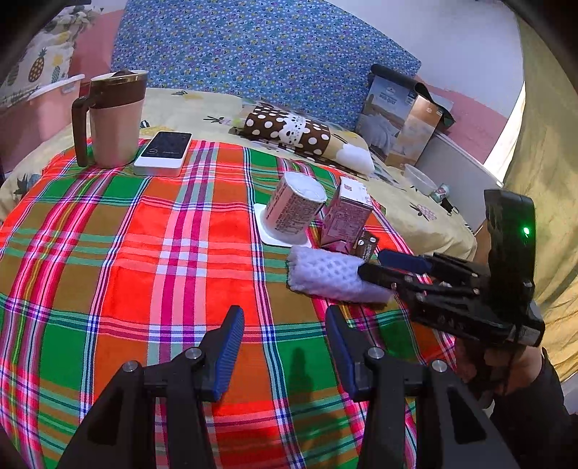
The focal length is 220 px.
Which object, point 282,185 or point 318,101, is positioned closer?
point 282,185

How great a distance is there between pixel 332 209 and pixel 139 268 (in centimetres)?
19.0

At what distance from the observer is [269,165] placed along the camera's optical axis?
328 millimetres

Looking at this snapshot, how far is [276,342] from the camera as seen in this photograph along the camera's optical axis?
0.157 m

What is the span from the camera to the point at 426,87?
0.720 metres

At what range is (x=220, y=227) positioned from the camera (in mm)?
215

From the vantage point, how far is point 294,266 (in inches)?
7.69

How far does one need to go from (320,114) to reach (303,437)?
1.534 meters

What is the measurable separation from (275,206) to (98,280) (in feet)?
0.574

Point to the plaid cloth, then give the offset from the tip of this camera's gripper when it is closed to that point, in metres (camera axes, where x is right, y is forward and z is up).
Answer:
(145, 271), offset (-0.113, 0.022, 0.020)

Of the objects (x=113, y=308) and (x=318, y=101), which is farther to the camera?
(x=318, y=101)

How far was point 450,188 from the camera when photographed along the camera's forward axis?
1029 millimetres

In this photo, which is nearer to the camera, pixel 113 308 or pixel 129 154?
pixel 113 308

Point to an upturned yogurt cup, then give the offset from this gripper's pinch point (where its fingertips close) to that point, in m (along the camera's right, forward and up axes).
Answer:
[293, 209], offset (0.007, 0.074, 0.075)

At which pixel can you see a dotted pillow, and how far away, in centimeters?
(289, 130), 63.3 centimeters

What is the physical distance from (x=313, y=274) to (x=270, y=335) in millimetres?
63

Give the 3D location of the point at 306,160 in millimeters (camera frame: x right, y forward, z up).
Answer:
(67, 678, 300)

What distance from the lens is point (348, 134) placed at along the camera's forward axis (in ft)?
2.569

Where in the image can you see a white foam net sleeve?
(325, 278)

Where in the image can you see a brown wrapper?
(367, 245)

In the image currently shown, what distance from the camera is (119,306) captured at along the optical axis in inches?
4.95

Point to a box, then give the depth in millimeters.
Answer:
[401,123], 945 millimeters

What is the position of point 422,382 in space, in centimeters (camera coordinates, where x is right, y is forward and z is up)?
(5.0, 6.0, -4.7)
